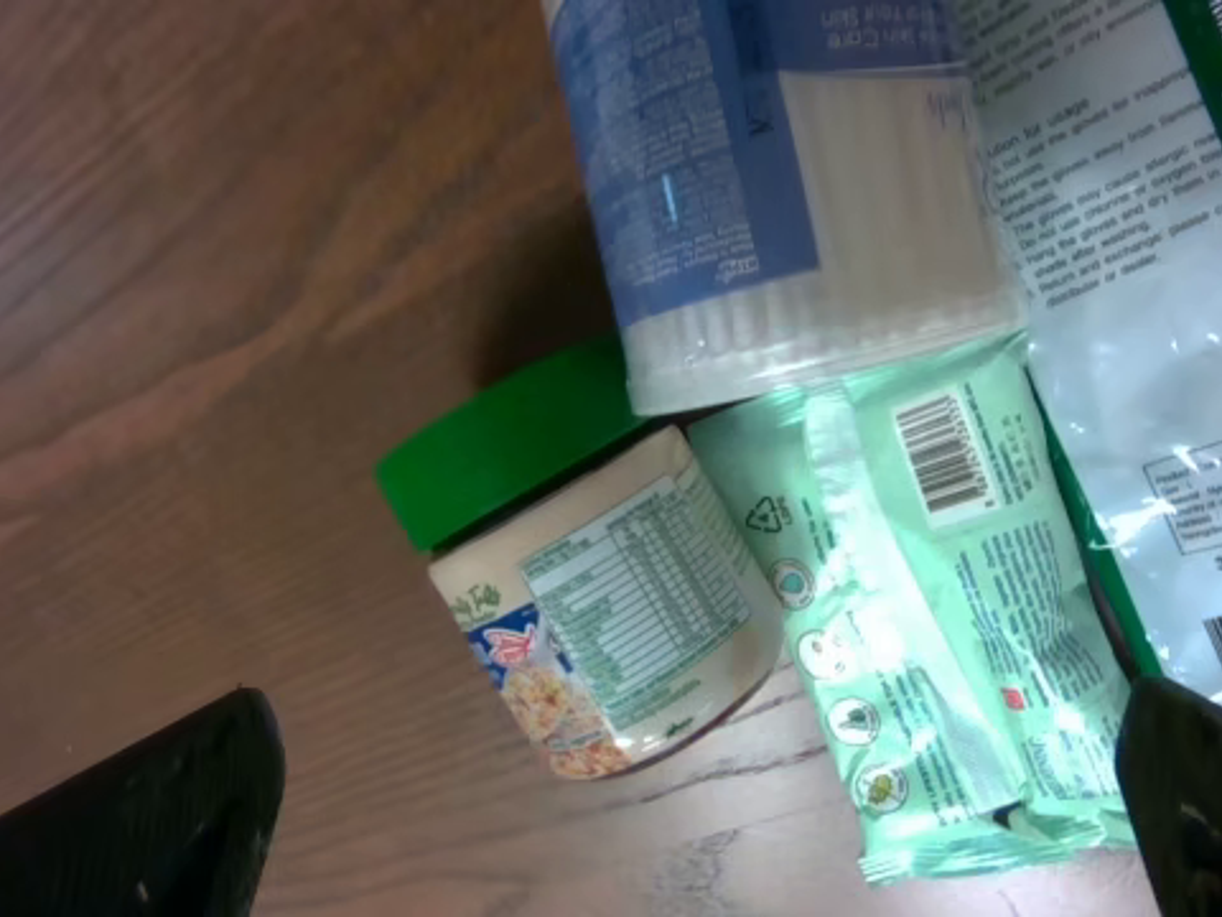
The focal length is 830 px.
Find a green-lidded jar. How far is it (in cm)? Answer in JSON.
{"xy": [599, 582], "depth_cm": 16.5}
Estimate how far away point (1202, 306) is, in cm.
16.8
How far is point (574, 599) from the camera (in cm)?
16.4
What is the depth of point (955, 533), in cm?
18.3
